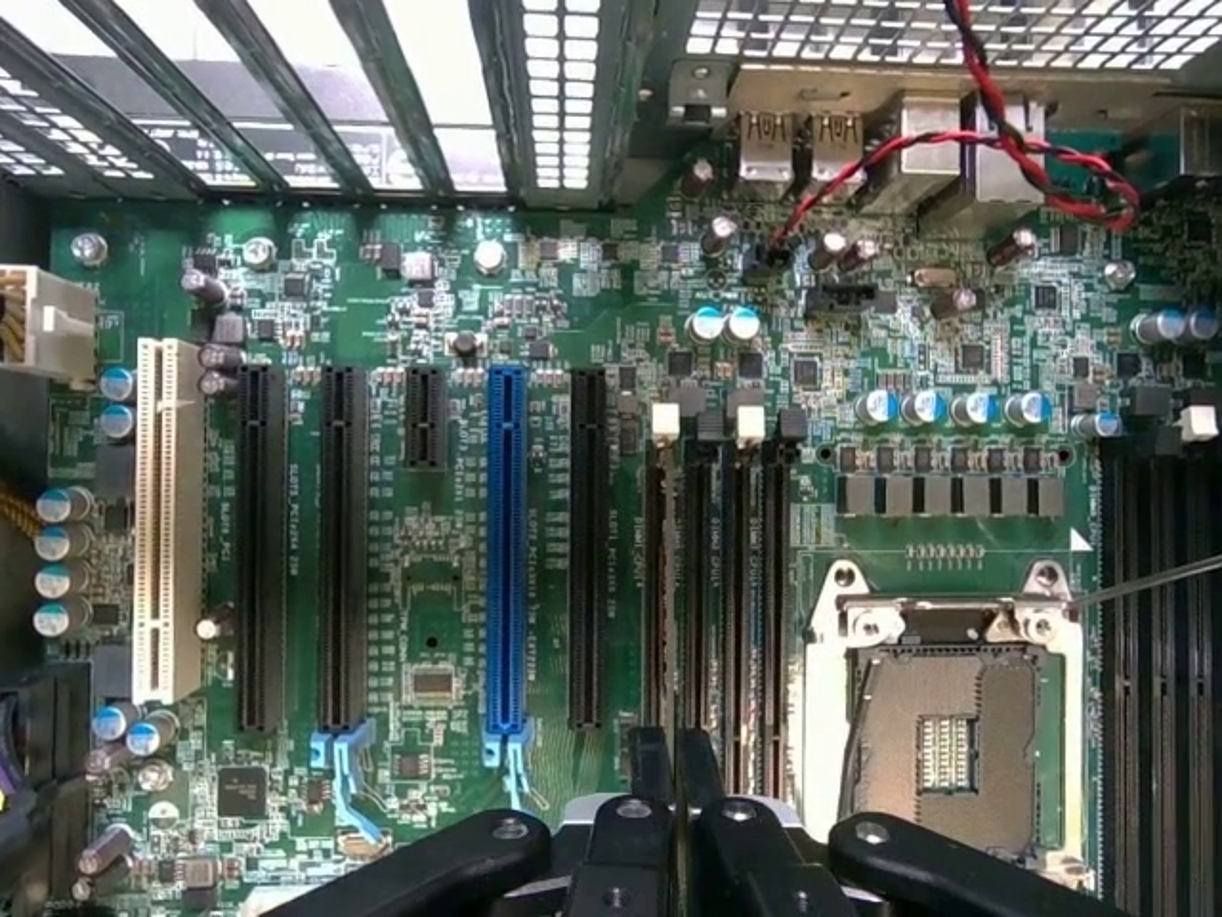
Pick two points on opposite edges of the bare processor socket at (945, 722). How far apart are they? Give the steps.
Physical size ≈ 7.7 cm
Edge pixels: (800, 722), (1079, 722)
Size in pixels = 1079 - 800 = 279 px
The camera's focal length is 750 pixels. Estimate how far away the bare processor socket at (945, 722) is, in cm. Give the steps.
Depth = focal length × physical size / size in pixels = 750 × 7.7 / 279 = 20.7 cm
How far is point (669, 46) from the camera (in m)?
0.16
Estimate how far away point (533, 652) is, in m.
0.19
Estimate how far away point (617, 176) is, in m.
0.18
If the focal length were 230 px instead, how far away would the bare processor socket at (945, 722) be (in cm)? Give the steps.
Depth = focal length × physical size / size in pixels = 230 × 7.7 / 279 = 6.3 cm
